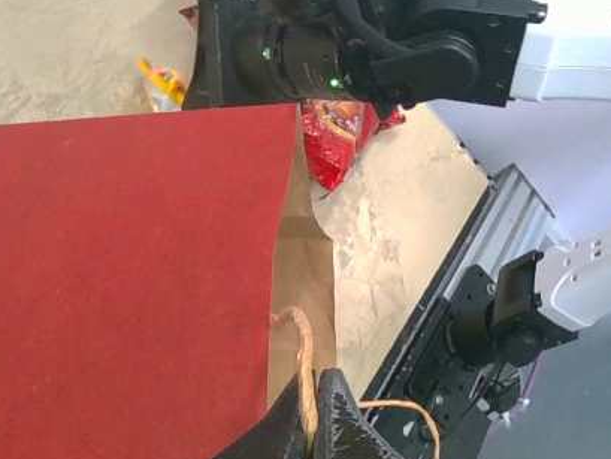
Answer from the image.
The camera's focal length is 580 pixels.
Q: In this picture, how far from the camera is the spot at [390, 278]? Roughly is fine.
A: The camera is 0.61m from the spot at [390, 278].
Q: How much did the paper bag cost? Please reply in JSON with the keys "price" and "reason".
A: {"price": null, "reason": "The photo doesn't show what the bag cost."}
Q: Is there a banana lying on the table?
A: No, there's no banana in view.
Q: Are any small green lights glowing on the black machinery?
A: Yes, near the top.
